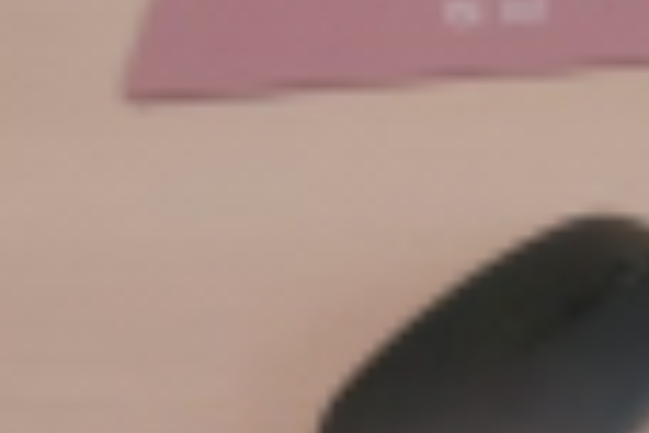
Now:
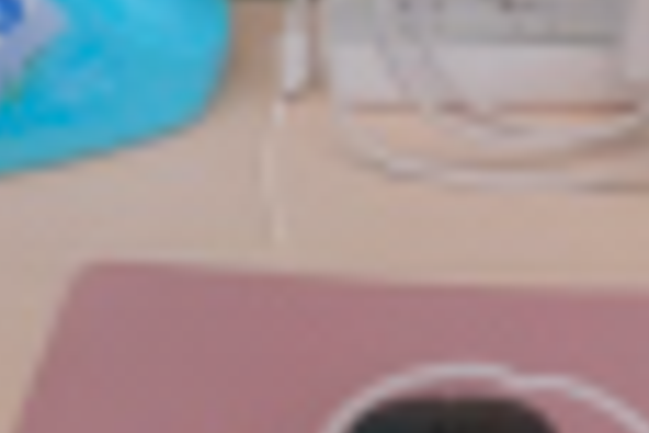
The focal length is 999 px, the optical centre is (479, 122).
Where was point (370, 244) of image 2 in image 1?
out of view
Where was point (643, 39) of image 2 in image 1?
out of view
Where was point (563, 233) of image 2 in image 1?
out of view
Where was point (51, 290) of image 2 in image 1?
out of view
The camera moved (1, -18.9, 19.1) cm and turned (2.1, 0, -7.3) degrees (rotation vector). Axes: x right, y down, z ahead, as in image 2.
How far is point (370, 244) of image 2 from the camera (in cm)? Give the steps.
Same point in image 1: out of view, so can't triangulate
Depth: about 31.9 cm
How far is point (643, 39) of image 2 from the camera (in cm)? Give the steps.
Same point in image 1: out of view, so can't triangulate
Depth: about 33.4 cm
